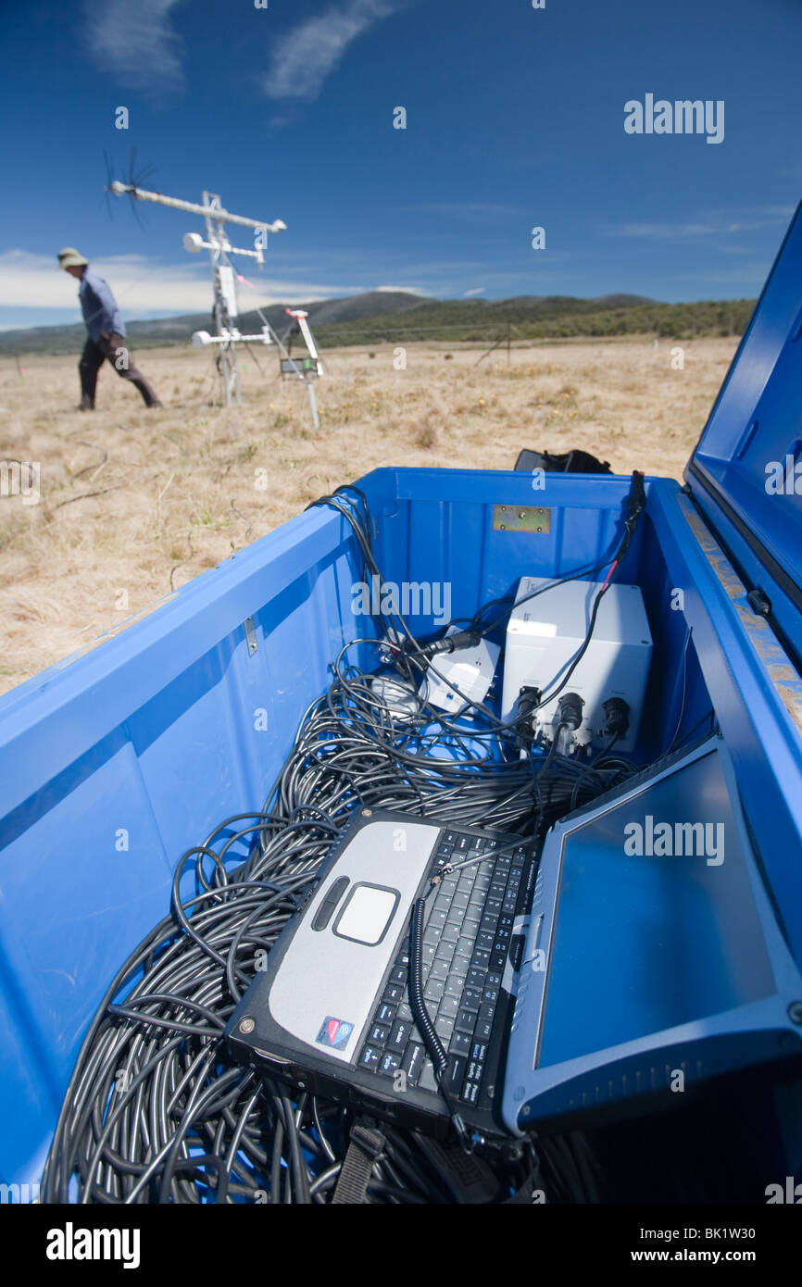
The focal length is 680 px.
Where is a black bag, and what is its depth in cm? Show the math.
Position in the image: (561, 462)
Endpoints: (517, 459), (609, 465)
Apparent size = sqrt((609 - 517)^2 + (465 - 459)^2) = 92 px
Physical size ≈ 32.7 cm
Distance from the camera = focal length * physical size / apparent size = 680 * 32.7 / 92 = 241.7 cm
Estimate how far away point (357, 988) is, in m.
1.09
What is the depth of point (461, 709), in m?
1.95
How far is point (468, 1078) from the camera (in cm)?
99.5
